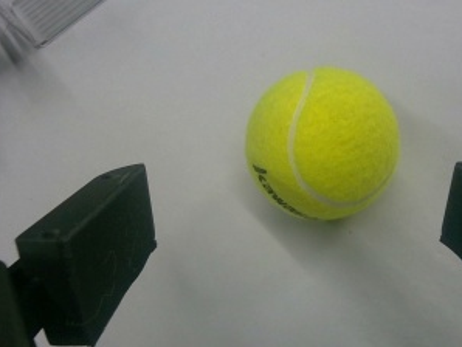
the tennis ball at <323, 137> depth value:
11.9 centimeters
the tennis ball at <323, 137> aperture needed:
6.1 centimeters
